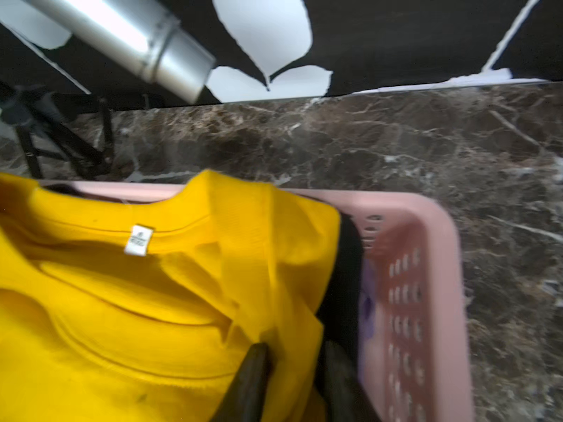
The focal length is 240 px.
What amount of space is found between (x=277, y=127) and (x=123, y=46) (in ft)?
0.488

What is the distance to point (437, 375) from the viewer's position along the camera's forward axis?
76 millimetres

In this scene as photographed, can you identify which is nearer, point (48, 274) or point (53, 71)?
point (48, 274)

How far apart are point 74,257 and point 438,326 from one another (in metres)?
0.196

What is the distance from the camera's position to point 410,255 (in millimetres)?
111

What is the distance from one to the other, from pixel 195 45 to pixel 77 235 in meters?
0.129

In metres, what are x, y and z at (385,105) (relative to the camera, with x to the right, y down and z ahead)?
(0.098, -0.092, 0.218)

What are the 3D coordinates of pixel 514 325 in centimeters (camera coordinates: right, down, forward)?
(14.9, 6.8, 14.1)

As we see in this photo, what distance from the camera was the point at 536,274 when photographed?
0.147 meters

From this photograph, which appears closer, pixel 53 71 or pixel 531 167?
pixel 531 167

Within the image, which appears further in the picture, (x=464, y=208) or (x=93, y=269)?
(x=464, y=208)

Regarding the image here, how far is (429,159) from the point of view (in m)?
0.191

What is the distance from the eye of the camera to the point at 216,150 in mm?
249

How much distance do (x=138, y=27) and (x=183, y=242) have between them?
0.318 ft

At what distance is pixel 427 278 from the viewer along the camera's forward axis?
0.089 metres

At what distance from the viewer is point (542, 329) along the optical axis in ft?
0.451

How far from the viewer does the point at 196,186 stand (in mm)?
126
